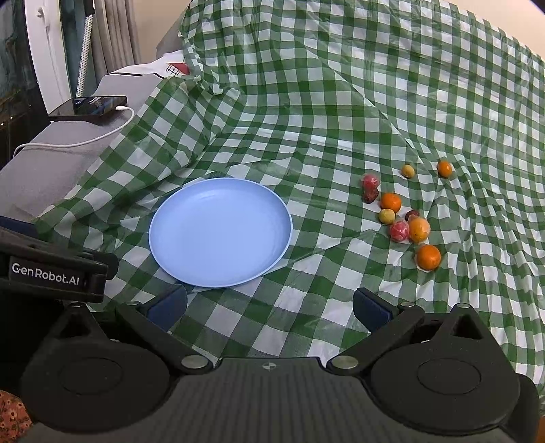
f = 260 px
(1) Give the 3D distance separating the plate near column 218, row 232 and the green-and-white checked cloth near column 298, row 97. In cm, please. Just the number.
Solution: 40
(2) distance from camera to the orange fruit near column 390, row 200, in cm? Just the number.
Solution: 40
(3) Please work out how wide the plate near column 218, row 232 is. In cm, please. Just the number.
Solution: 20
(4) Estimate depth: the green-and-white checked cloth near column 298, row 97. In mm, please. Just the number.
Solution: 553
